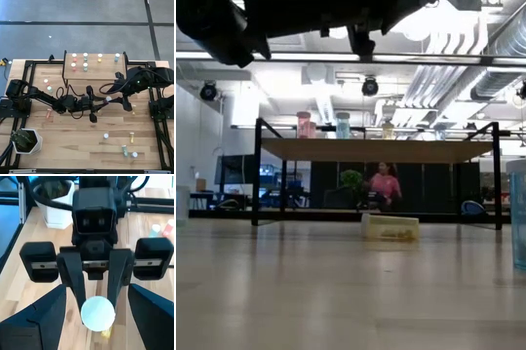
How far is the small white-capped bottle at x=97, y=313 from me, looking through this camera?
roughly 0.117 meters
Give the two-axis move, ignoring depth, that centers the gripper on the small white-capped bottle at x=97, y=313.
left 0.001 meters; down 0.021 meters
